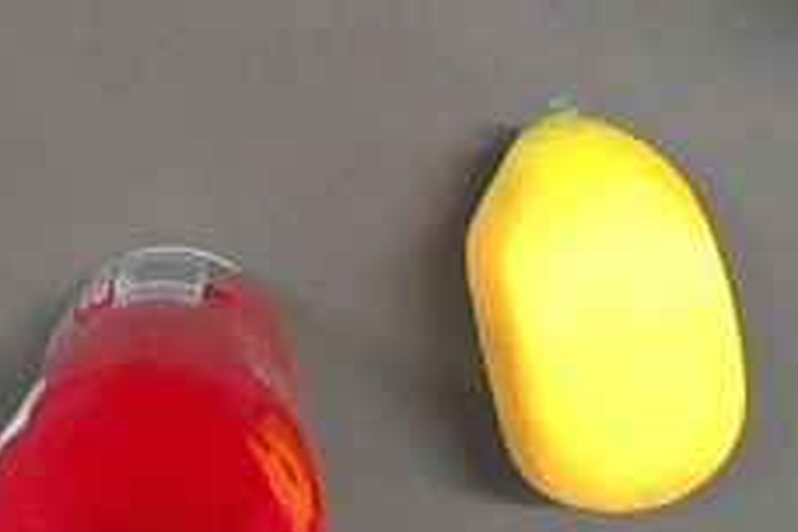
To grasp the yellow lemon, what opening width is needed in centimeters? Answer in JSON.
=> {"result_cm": 4.9}
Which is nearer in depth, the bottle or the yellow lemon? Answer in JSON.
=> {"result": "bottle"}
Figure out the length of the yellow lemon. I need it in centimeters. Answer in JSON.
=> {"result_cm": 8.2}
